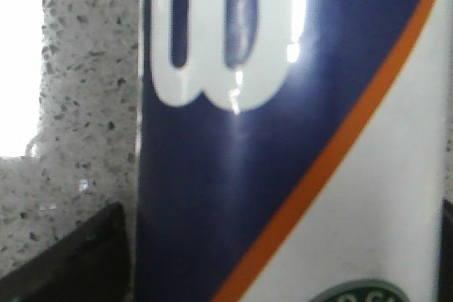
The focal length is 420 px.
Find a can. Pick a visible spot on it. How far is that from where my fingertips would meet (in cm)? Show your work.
Where the fingertips would meet: pixel (274, 230), depth ~ 11.7 cm
Can: pixel (296, 32), depth ~ 7.0 cm
Forward = object depth - fingertip depth = 7.0 - 11.7 = -4.7 cm
Right of the fingertips ~ 0.2 cm
Down from the fingertips ~ -4.5 cm
Distance = sqrt(forward**2 + right**2 + down**2) = sqrt((-4.7)**2 + 0.2**2 + (-4.5)**2) = 6.5 cm
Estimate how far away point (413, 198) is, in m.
0.078
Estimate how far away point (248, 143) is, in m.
0.072
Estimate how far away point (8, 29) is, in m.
0.119
